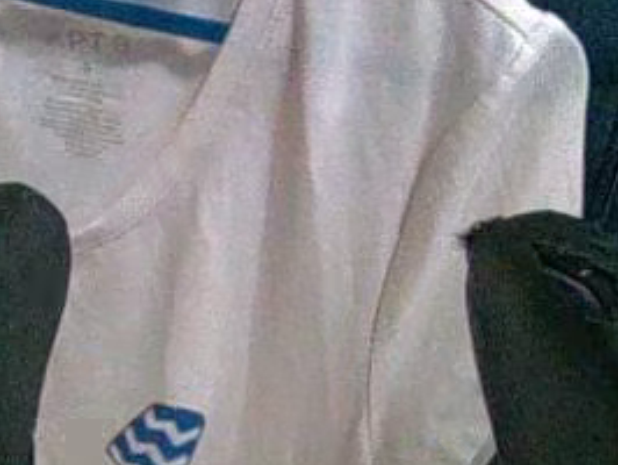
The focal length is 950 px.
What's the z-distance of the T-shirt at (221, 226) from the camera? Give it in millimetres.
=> 341 mm
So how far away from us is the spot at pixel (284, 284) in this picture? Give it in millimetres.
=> 350 mm
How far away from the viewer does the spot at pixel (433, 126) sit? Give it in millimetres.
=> 310 mm
